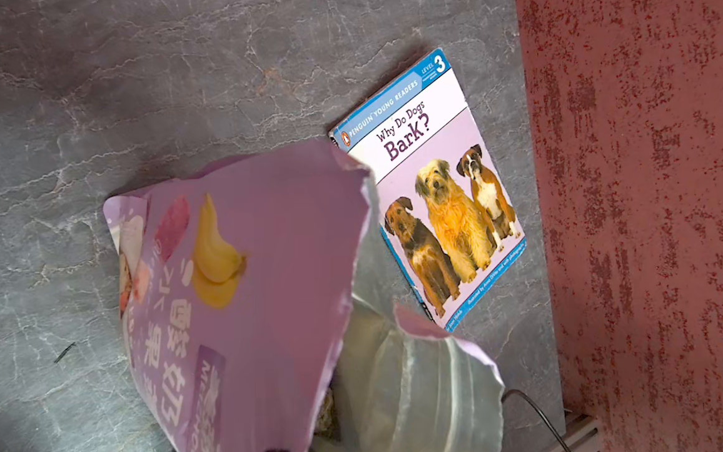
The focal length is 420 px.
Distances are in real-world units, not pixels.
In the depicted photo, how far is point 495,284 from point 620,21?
0.315 m

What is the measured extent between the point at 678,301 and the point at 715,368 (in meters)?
0.069

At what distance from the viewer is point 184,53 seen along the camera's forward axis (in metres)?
0.295

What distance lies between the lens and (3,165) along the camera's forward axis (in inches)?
8.72

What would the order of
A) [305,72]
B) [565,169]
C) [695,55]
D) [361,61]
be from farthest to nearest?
1. [565,169]
2. [695,55]
3. [361,61]
4. [305,72]

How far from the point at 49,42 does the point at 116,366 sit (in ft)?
0.663

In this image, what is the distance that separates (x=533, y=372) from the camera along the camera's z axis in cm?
54.1

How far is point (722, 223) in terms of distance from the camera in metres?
0.500

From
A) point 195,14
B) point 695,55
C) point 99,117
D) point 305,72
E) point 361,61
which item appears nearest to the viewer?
point 99,117

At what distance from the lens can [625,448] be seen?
59.7 centimetres

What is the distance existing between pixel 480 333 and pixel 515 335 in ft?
0.200

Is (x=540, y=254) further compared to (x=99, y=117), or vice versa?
(x=540, y=254)

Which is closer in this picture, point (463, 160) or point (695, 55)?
point (463, 160)

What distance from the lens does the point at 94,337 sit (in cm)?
24.8

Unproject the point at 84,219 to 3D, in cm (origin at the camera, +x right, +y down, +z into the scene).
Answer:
(-18.1, -0.4, 24.8)

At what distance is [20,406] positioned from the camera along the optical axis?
22.1 cm

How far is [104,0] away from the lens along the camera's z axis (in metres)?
0.262

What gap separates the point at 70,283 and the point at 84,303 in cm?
1.5

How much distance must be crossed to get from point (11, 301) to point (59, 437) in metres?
0.085

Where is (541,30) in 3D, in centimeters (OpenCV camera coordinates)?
(22.7, -24.0, 60.5)

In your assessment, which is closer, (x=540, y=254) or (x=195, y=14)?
(x=195, y=14)

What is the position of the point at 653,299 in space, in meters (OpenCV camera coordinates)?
(0.326, 0.080, 0.552)

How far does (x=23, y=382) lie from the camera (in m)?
0.222
